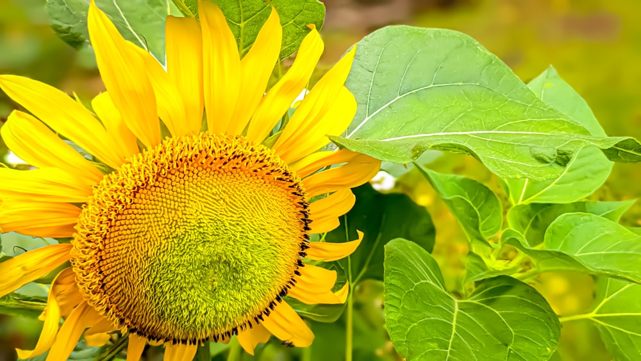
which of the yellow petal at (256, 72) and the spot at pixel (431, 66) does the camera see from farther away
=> spot at pixel (431, 66)
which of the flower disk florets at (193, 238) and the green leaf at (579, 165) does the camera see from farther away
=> green leaf
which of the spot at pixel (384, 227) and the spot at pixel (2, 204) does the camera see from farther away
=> spot at pixel (384, 227)
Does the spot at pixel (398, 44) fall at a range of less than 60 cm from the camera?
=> yes
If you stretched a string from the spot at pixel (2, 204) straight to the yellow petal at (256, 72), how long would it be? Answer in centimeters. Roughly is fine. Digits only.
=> 15
